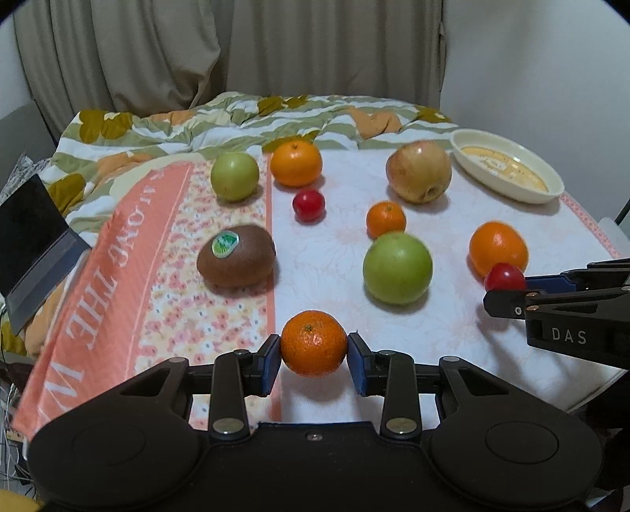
<question>teleop here, will the kiwi fit between the pads at 0.04 m open? True or false?</question>
<answer>false</answer>
<question>Where along the depth axis is the pink towel, counting from the camera in m? Use a full sentence.</question>
<answer>From the lens, the pink towel is about 0.207 m away.</answer>
<question>What's the z-distance of the kiwi from the camera in m? Use a full sentence.</question>
<answer>The camera is separated from the kiwi by 0.207 m.</answer>
